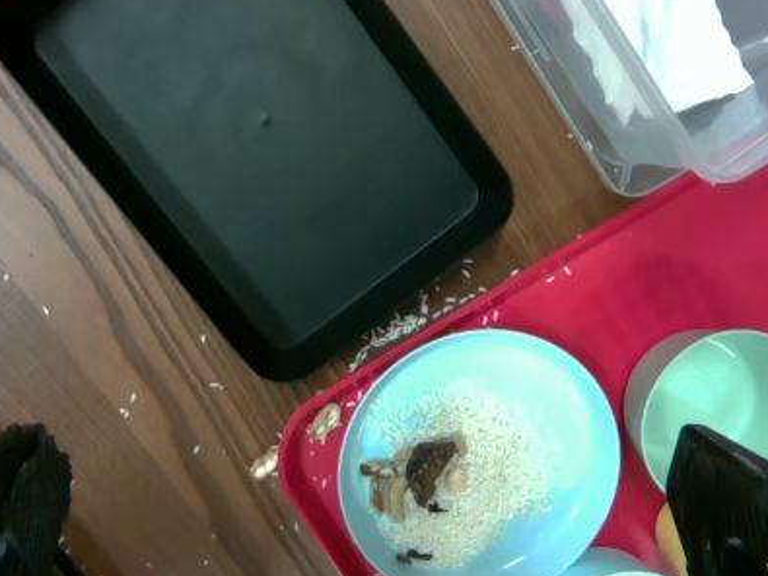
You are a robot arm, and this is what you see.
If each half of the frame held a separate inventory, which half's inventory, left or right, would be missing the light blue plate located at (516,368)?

Left

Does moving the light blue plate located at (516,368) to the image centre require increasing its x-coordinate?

No

